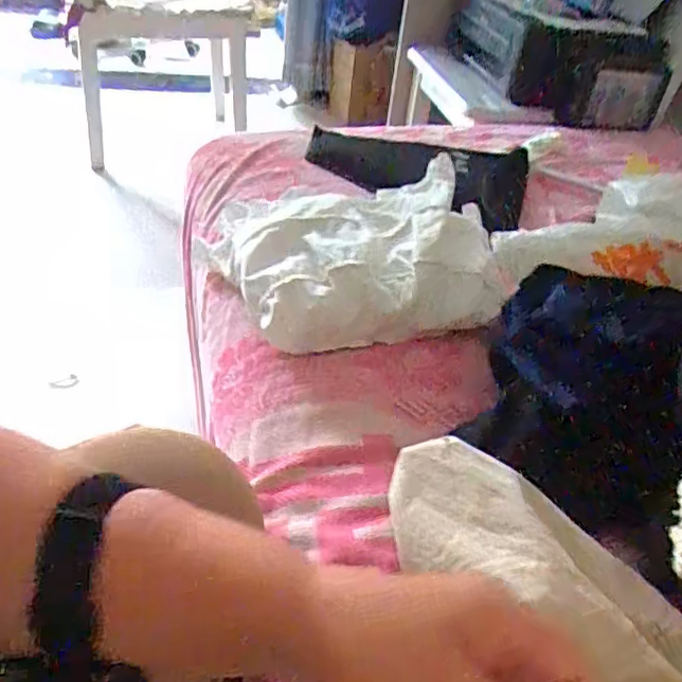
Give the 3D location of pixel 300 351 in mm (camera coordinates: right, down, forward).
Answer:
(-38, 9, 573)

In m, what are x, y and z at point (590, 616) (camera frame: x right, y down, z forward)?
(0.131, 0.145, 0.325)

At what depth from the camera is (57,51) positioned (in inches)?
86.21

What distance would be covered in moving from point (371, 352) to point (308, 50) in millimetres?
1776

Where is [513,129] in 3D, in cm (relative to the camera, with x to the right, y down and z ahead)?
(29.2, -35.9, 105.0)

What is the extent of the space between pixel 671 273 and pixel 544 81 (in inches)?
29.96

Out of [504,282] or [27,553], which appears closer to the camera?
[27,553]

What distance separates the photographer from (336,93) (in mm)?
2341

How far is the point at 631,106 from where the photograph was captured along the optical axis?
1104 millimetres

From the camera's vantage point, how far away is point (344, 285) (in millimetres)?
574

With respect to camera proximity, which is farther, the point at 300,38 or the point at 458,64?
the point at 300,38

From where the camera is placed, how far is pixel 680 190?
20.31 inches

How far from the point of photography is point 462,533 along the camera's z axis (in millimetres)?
365

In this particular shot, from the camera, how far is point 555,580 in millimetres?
336

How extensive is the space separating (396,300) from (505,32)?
0.98 metres

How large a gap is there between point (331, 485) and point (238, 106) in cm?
214.1

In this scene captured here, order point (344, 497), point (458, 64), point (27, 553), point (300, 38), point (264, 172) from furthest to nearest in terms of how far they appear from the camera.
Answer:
point (300, 38) > point (458, 64) > point (264, 172) > point (344, 497) > point (27, 553)

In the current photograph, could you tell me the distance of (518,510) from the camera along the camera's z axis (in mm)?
368

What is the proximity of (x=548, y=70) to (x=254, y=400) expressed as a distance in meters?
0.95

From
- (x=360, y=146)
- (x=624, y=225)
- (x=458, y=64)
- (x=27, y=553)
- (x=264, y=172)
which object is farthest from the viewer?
(x=458, y=64)

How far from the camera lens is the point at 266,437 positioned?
0.52 meters

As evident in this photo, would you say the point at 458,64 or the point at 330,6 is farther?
the point at 330,6

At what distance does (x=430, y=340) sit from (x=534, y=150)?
1.719 feet
